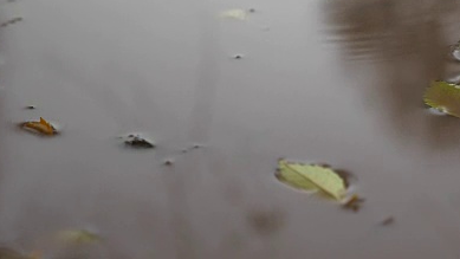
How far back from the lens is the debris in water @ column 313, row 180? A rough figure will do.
34 in

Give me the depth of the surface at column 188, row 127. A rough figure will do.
37 in

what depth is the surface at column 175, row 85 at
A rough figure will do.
39 in

